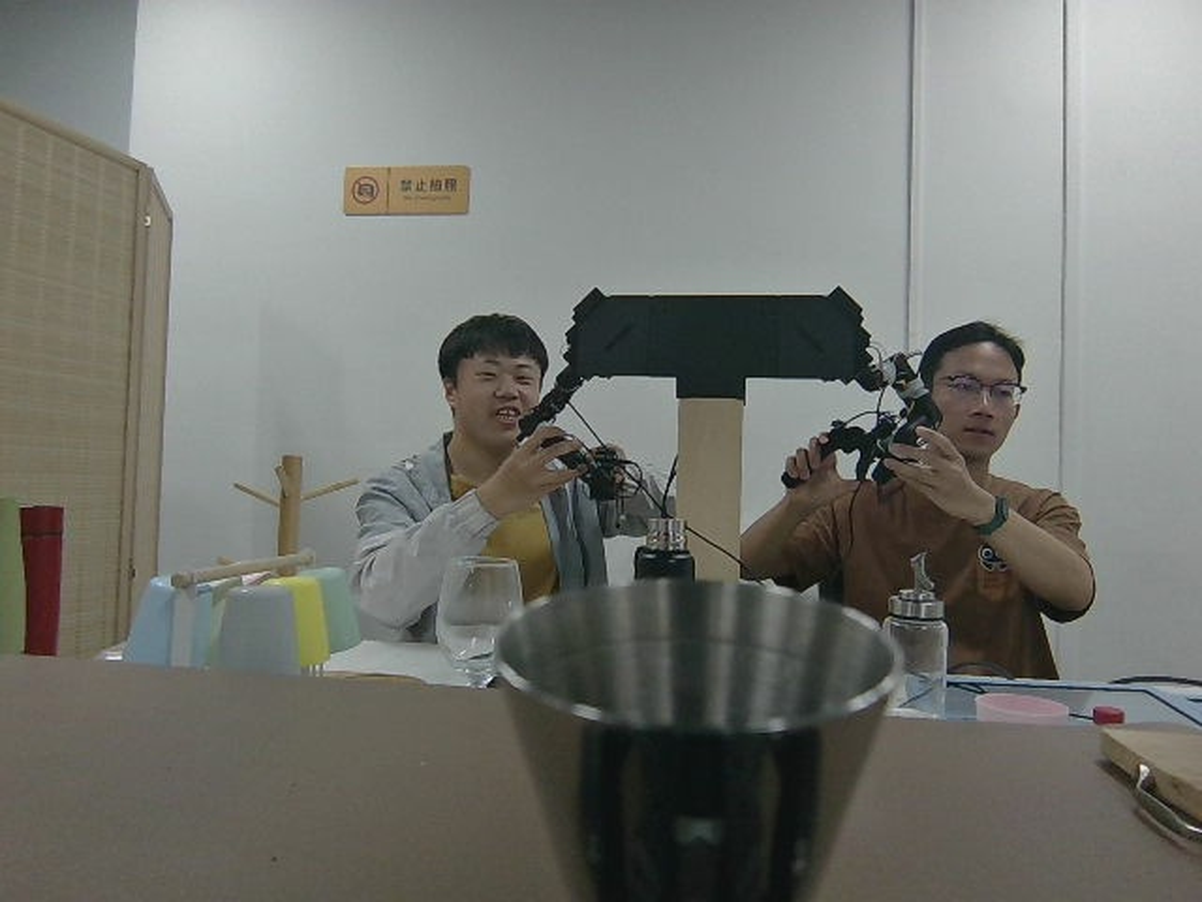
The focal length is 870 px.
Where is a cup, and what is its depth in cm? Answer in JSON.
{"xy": [733, 769], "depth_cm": 20.9}
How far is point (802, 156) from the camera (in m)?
2.606
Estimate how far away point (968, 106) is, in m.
2.560
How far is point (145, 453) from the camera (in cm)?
201.3
